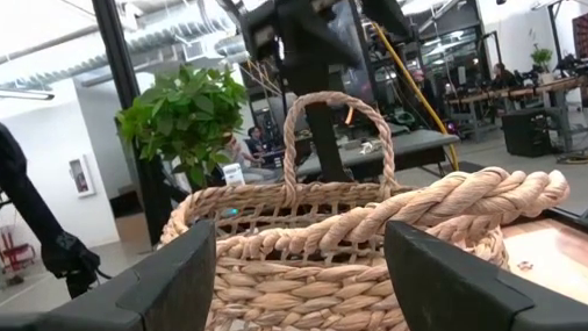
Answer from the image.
farther one between the surface at (439, 261) and the surface at (586, 114) = The surface at (586, 114).
estimated 3D distance, the surface at (73, 120) to the surface at (586, 114) = 20.7 feet.
closest to lens, the surface at (124, 117) or the surface at (92, 91) = The surface at (124, 117).
closest to lens, the surface at (557, 301) or the surface at (73, 120) = The surface at (557, 301).
real distance the surface at (439, 19) to the surface at (92, 91) = 16.5 feet.
